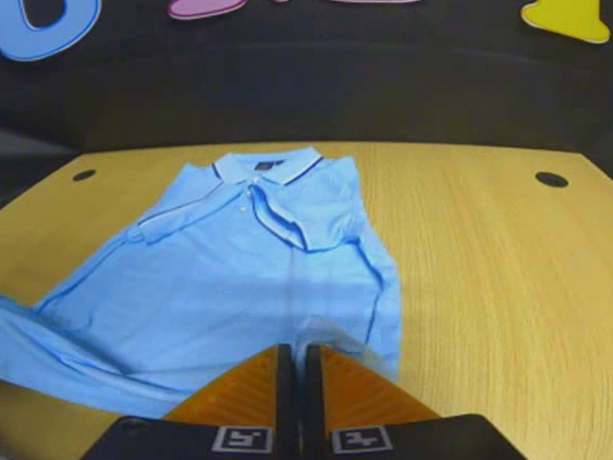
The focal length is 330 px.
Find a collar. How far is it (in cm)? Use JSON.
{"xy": [237, 167], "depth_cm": 54.0}
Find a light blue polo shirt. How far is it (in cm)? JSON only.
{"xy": [247, 267], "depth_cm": 34.6}
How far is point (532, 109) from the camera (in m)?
0.434
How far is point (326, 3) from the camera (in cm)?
36.5
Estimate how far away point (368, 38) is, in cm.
41.0
